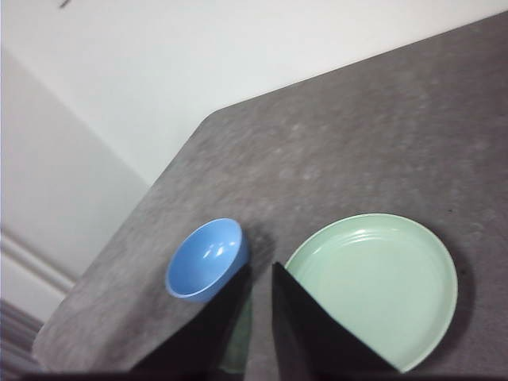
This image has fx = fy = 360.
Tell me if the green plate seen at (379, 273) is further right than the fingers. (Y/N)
Y.
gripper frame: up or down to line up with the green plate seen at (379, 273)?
You'd move down.
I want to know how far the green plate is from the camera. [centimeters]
That's 40.0 centimetres.
